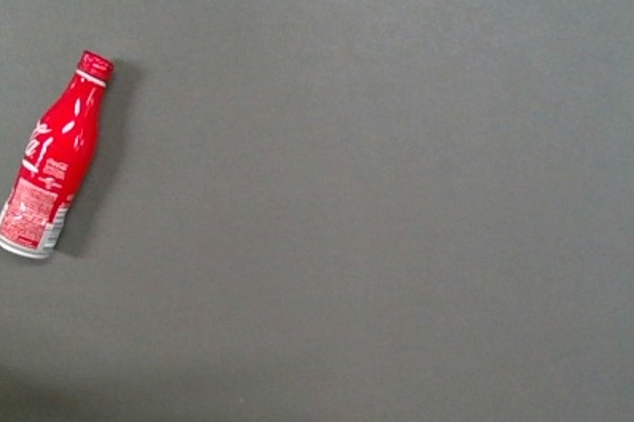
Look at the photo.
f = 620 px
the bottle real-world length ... 7.6 in
